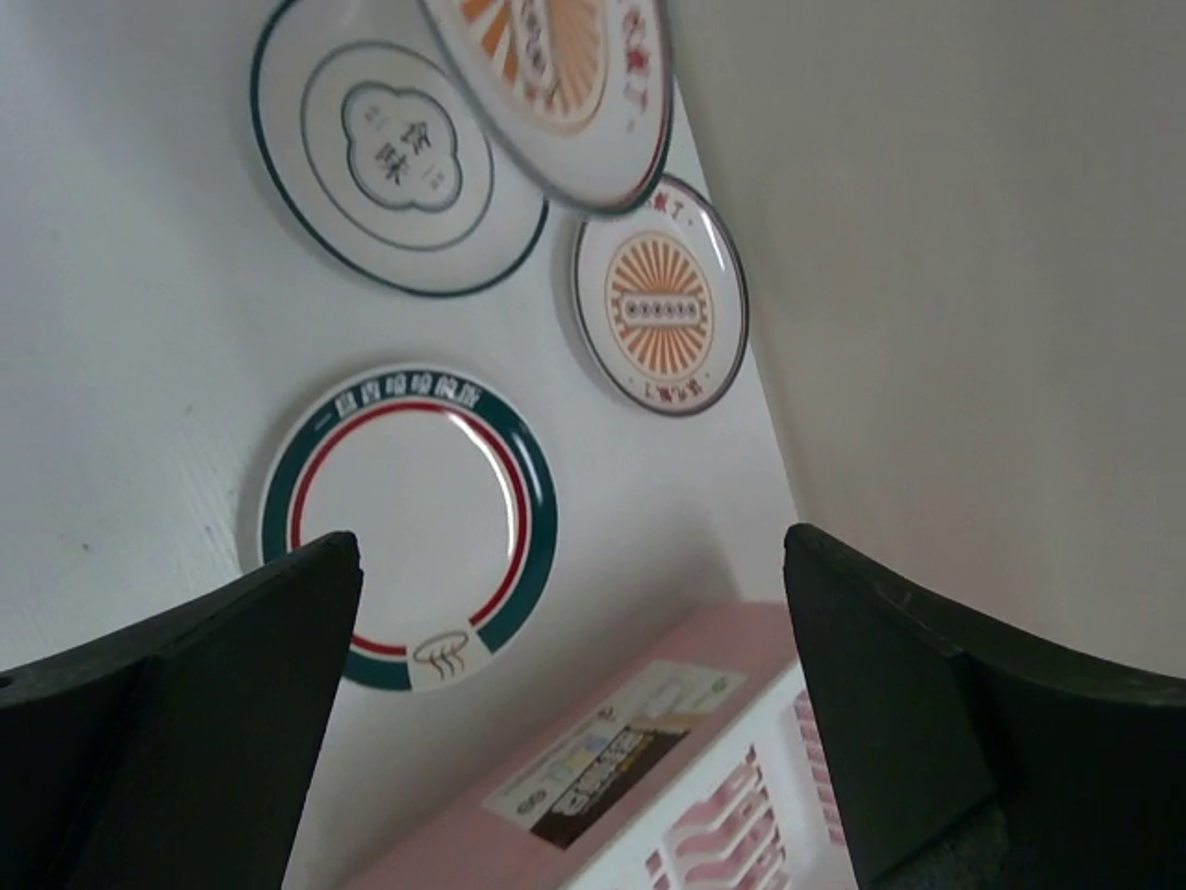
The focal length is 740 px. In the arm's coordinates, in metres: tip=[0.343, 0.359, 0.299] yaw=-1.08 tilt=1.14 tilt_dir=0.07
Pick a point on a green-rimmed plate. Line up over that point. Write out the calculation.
Green-rimmed plate: pixel (414, 458)
Going straight down, the gripper lands at: (216, 537)
Offset right in the picture: about 0.101 m
Offset up in the picture: about 0.044 m
Picture right, in the arm's axes = (cos(yaw), sin(yaw)) = (cos(-1.08), sin(-1.08)) = (0.471, -0.882)
Picture up, in the arm's axes = (-sin(yaw), cos(yaw)) = (0.882, 0.471)
Move = offset right * picture right + offset up * picture up = 0.101 * (0.471, -0.882) + 0.044 * (0.882, 0.471) = (0.086, -0.068) m
Target = tip + move = (0.343, 0.359) + (0.086, -0.068) = (0.429, 0.291) m
Distance to move = sqrt(0.086^2 + (-0.068)^2) = 0.110 m
Lined up before the move (within 0.02 m)? 0.110 >= 0.02, so no
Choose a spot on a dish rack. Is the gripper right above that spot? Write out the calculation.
Dish rack: pixel (619, 829)
Going straight down, the gripper lands at: (216, 537)
Offset right in the picture: about 0.130 m
Offset up in the picture: about -0.127 m
Picture right, in the arm's axes = (cos(yaw), sin(yaw)) = (cos(-1.08), sin(-1.08)) = (0.471, -0.882)
Picture up, in the arm's axes = (-sin(yaw), cos(yaw)) = (0.882, 0.471)
Move = offset right * picture right + offset up * picture up = 0.130 * (0.471, -0.882) + (-0.127) * (0.882, 0.471) = (-0.051, -0.174) m
Target = tip + move = (0.343, 0.359) + (-0.051, -0.174) = (0.292, 0.185) m
Distance to move = sqrt((-0.051)^2 + (-0.174)^2) = 0.181 m
Lined up (within 0.02 m)? 0.181 >= 0.02, so no
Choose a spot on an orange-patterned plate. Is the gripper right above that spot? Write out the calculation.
Orange-patterned plate: pixel (660, 295)
Going straight down, the gripper lands at: (216, 537)
Offset right in the picture: about 0.290 m
Offset up in the picture: about 0.173 m
Picture right, in the arm's axes = (cos(yaw), sin(yaw)) = (cos(-1.08), sin(-1.08)) = (0.471, -0.882)
Picture up, in the arm's axes = (-sin(yaw), cos(yaw)) = (0.882, 0.471)
Move = offset right * picture right + offset up * picture up = 0.290 * (0.471, -0.882) + 0.173 * (0.882, 0.471) = (0.289, -0.174) m
Target = tip + move = (0.343, 0.359) + (0.289, -0.174) = (0.632, 0.185) m
Distance to move = sqrt(0.289^2 + (-0.174)^2) = 0.337 m
Lined up (within 0.02 m)? 0.337 >= 0.02, so no
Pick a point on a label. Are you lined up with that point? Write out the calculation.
Label: pixel (558, 798)
Going straight down, the gripper lands at: (216, 537)
Offset right in the picture: about 0.148 m
Offset up in the picture: about -0.136 m
Picture right, in the arm's axes = (cos(yaw), sin(yaw)) = (cos(-1.08), sin(-1.08)) = (0.471, -0.882)
Picture up, in the arm's axes = (-sin(yaw), cos(yaw)) = (0.882, 0.471)
Move = offset right * picture right + offset up * picture up = 0.148 * (0.471, -0.882) + (-0.136) * (0.882, 0.471) = (-0.050, -0.195) m
Target = tip + move = (0.343, 0.359) + (-0.050, -0.195) = (0.293, 0.164) m
Distance to move = sqrt((-0.050)^2 + (-0.195)^2) = 0.201 m
Lined up (within 0.02 m)? 0.201 >= 0.02, so no
